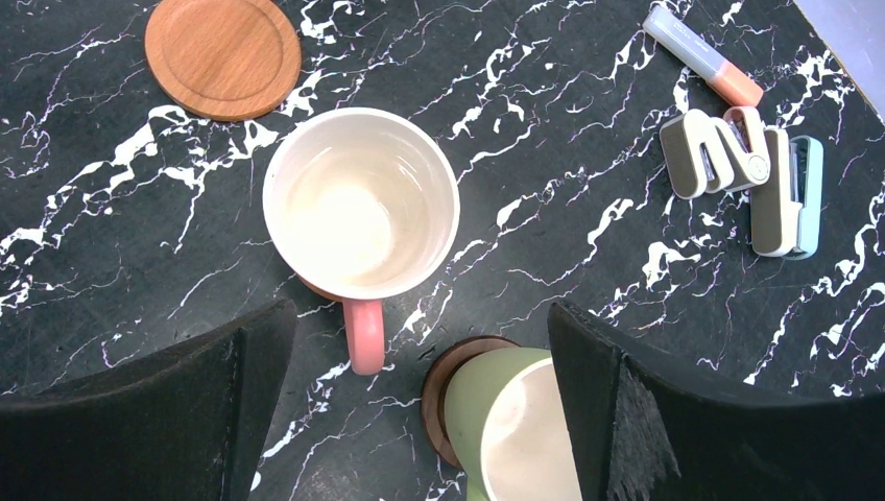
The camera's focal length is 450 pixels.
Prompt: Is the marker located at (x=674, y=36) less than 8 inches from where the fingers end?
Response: No.

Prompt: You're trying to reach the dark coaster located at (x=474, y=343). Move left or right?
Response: Right.

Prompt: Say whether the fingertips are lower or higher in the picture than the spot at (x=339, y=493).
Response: Higher.

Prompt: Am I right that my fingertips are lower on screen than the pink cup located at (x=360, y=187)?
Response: Yes.

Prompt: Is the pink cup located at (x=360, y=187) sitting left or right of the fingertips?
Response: Left.

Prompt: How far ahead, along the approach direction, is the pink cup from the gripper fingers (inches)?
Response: 5.1 inches.

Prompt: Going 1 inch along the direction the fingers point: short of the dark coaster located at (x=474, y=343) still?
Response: Yes.

